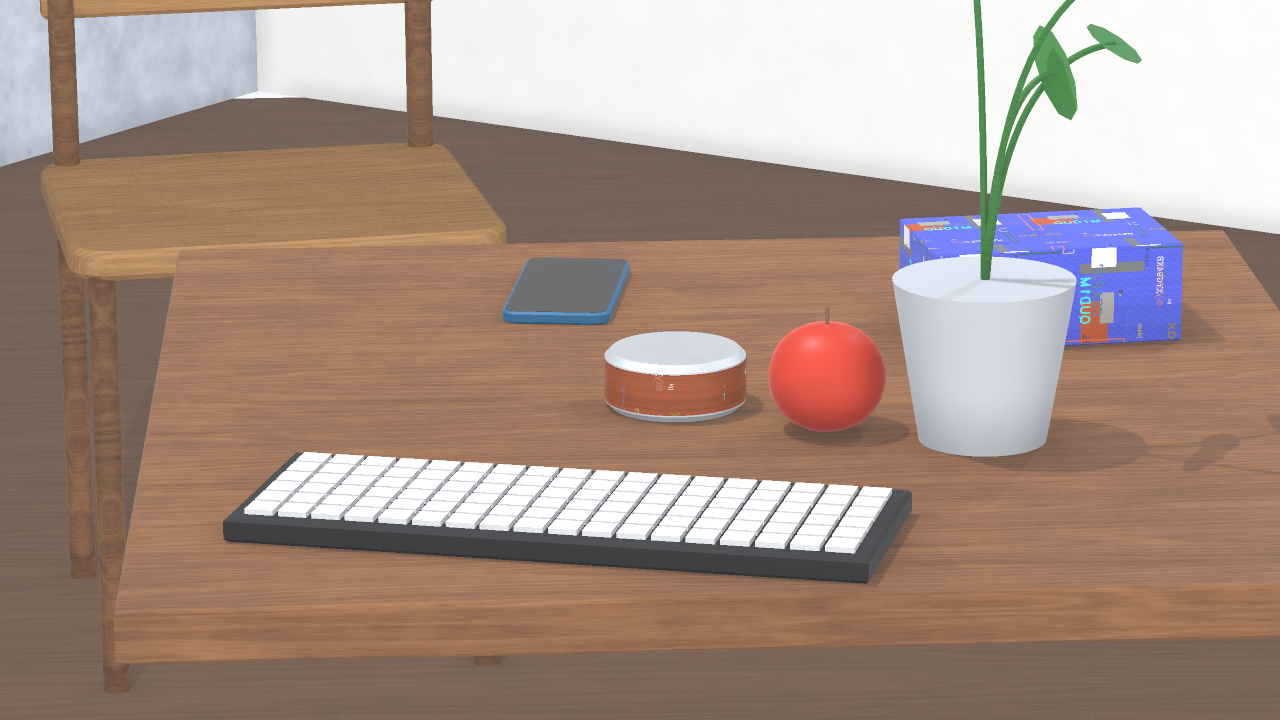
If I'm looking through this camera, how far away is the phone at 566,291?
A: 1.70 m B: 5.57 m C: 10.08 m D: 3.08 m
D
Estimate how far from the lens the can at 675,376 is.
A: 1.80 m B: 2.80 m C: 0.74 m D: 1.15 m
B
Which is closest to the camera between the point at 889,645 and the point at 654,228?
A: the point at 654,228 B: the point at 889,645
B
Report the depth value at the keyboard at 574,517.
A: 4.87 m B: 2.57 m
B
